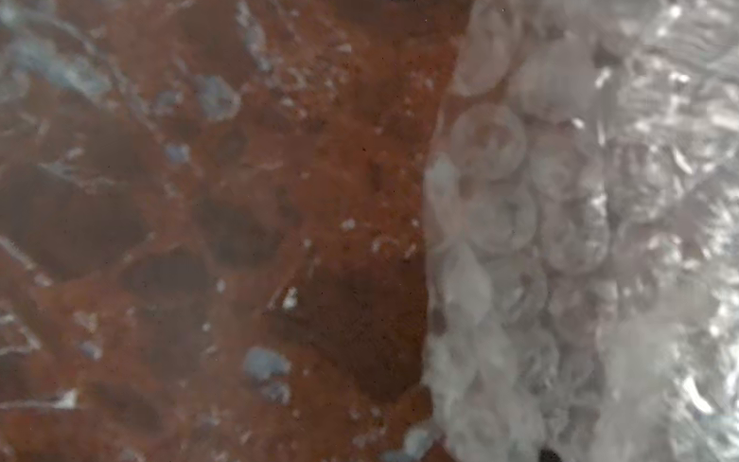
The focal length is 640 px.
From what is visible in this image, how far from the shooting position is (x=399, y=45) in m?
0.078

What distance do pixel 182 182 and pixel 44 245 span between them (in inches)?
0.84

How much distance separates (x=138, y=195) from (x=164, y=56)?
0.018 meters

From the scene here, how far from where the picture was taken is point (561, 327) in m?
0.089

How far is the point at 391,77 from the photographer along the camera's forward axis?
0.262 feet

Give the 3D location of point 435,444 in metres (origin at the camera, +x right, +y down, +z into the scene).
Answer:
(0.011, 0.029, 0.101)

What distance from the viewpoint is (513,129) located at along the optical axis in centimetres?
7.9

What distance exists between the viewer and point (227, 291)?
0.097 m

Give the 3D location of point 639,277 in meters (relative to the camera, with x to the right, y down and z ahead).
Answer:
(0.037, 0.006, 0.083)

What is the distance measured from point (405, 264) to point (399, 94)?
23 millimetres

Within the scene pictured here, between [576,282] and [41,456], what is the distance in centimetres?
8.3

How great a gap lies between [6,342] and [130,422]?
0.065ft

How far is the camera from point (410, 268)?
0.090 metres

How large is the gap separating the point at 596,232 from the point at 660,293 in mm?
13

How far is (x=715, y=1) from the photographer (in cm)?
6.6

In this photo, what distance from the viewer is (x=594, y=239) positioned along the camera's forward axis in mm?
83

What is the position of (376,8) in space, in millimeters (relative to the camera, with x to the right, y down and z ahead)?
(1, -26, 77)

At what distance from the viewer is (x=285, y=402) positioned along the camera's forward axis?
10.3cm

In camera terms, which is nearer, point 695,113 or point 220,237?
point 695,113
